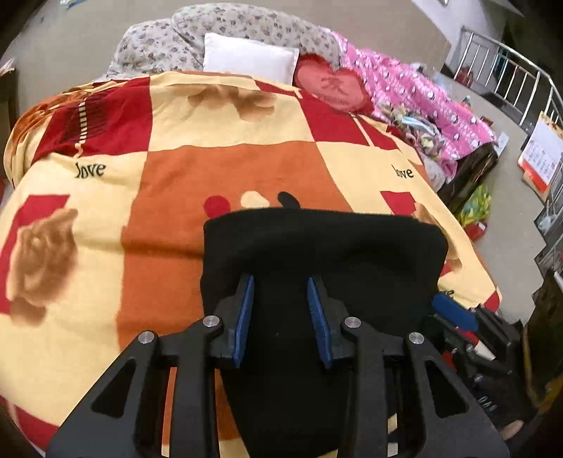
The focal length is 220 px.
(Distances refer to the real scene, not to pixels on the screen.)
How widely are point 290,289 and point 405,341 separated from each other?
74 mm

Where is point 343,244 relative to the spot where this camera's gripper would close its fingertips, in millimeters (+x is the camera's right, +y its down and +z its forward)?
(43, -25, 8)

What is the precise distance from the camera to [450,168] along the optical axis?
80.0cm

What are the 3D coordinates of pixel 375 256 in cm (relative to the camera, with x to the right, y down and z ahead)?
(7.1, 1.9, 14.6)

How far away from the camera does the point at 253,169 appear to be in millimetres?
256

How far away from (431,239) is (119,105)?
17.35 inches

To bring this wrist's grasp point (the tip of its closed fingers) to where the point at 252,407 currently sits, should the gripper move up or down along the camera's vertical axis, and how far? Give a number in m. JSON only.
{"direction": "down", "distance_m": 0.059}

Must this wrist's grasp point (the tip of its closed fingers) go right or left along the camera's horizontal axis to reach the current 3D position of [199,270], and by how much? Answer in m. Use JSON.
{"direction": "left", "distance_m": 0.059}

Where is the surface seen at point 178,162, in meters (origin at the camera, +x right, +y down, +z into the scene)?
(-0.118, -0.080, 0.227)

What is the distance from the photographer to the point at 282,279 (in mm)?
128

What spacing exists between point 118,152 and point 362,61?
50.50 inches

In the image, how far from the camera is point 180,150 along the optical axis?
0.244 meters

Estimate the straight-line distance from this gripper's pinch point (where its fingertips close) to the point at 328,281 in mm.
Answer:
33

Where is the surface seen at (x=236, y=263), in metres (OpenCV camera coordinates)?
(-0.024, 0.019, 0.123)

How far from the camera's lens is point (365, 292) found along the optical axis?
137 millimetres

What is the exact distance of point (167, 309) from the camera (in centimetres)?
12.4

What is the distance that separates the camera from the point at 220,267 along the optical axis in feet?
0.411

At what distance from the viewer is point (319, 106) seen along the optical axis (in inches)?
14.07

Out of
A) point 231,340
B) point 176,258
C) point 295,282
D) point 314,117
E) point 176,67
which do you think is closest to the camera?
point 231,340

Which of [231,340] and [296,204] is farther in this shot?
[296,204]

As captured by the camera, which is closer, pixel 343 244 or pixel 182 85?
pixel 343 244

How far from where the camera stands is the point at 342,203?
27.0 centimetres

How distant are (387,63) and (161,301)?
5.249 feet

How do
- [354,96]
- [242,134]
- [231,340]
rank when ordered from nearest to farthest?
[231,340]
[242,134]
[354,96]

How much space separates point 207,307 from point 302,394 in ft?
0.246

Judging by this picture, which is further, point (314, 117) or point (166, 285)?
point (314, 117)

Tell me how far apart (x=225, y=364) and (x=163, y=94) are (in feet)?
1.159
